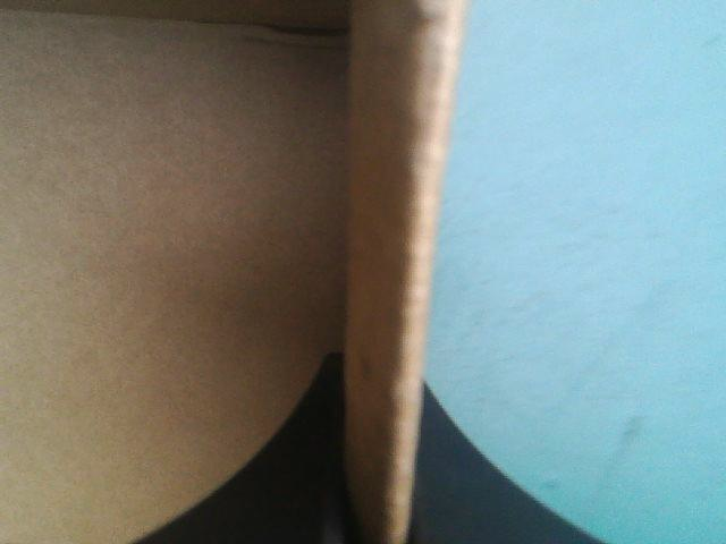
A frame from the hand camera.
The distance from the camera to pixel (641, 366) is 0.22 m.
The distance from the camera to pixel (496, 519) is 0.06 m.
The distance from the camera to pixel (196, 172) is 0.16 m.
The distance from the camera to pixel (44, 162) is 0.16 m.
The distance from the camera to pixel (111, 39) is 0.15 m.
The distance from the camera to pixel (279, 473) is 0.07 m.
